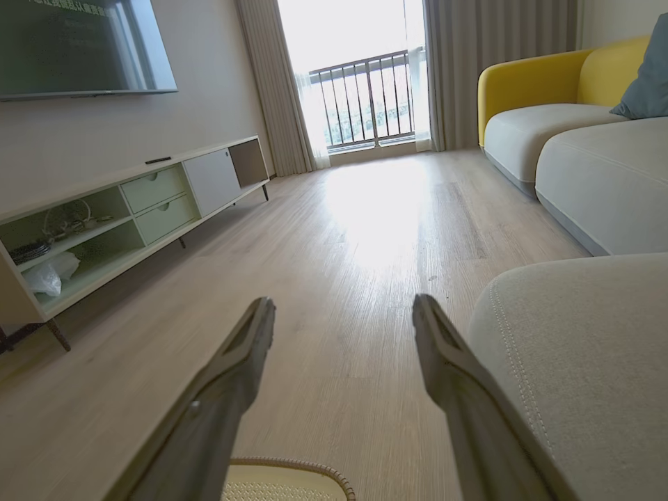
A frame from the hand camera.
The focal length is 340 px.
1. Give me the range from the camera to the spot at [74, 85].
The camera depth at the spot at [74, 85] is 1.58 m.
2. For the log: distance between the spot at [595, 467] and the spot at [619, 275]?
The distance of the spot at [595, 467] from the spot at [619, 275] is about 0.26 m.
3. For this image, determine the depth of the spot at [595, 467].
The camera is separated from the spot at [595, 467] by 0.23 m.
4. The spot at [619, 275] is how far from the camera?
From the look of it, the spot at [619, 275] is 0.40 m from the camera.
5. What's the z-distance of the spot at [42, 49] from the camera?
The estimated depth of the spot at [42, 49] from the camera is 1.44 m.
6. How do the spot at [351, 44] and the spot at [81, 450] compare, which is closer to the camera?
Out of the spot at [351, 44] and the spot at [81, 450], closest to the camera is the spot at [81, 450].
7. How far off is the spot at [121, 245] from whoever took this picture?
The spot at [121, 245] sits 1.56 m from the camera.
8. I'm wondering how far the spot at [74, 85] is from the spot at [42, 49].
A straight line from the spot at [42, 49] to the spot at [74, 85] would be 0.18 m long.
